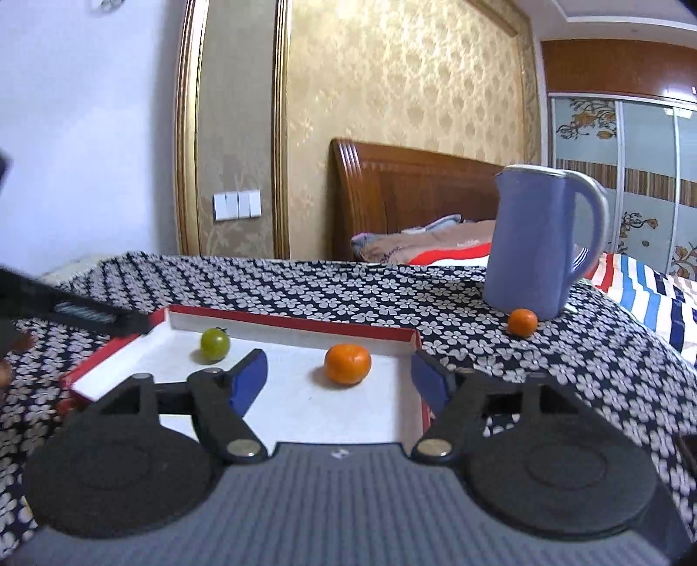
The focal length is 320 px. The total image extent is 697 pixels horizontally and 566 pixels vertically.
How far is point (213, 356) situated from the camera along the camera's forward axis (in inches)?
12.73

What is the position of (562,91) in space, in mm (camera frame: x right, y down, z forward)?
(2388, -1971, 2431)

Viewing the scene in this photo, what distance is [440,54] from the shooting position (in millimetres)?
1540

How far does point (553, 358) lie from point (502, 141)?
7.566 feet

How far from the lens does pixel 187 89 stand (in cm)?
86.7

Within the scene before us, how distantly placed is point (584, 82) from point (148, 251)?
3934 mm

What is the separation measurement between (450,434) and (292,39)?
144.1 centimetres

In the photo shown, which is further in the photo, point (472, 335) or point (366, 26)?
point (366, 26)

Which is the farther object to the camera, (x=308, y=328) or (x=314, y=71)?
(x=314, y=71)

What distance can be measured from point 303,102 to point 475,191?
117.0cm

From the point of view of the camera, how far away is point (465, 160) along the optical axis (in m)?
1.776

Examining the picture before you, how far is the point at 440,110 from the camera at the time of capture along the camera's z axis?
1.640 meters

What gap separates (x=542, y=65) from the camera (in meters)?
2.449

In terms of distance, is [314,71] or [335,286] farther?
[314,71]

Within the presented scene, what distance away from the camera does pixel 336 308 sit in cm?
48.4

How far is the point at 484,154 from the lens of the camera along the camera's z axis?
1.971 m

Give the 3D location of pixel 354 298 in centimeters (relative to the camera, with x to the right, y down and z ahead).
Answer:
(2.5, 3.7, 52.0)

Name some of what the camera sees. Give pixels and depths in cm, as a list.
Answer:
- green tomato [214, 344]: 32.3 cm
- smaller orange [522, 322]: 37.8 cm
- red-edged tray [305, 325]: 36.2 cm
- blue jug [538, 244]: 41.8 cm
